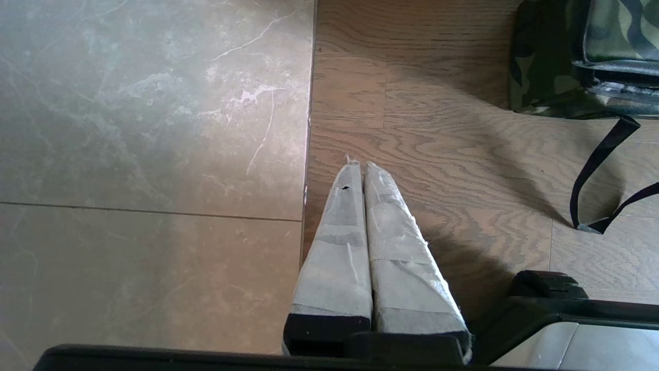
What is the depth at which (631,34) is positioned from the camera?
412mm

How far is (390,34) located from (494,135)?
0.260 metres

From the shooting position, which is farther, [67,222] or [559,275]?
[67,222]

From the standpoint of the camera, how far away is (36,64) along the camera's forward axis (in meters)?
0.597

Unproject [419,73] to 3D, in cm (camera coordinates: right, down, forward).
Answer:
(15.5, -21.0, 59.3)

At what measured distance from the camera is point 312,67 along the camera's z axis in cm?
59.3

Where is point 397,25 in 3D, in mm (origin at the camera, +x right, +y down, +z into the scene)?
(116, -296, 592)

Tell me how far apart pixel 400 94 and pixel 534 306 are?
0.388 metres

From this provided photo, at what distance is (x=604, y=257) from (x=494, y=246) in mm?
199

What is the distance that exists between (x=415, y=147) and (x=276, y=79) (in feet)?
0.906

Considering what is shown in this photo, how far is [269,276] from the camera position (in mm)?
589

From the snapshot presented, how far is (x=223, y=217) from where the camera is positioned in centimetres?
58.9

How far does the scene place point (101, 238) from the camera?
596 millimetres

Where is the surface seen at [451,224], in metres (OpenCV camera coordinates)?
(0.213, 0.061, 0.596)

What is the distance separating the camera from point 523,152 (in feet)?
1.947

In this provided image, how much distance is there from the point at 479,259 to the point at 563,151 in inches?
9.67

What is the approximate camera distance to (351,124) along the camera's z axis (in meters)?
0.594

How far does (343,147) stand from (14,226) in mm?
629

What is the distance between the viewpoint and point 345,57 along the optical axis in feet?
1.946

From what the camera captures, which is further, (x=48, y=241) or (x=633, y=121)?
(x=48, y=241)

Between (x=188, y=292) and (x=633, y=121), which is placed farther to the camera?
(x=188, y=292)
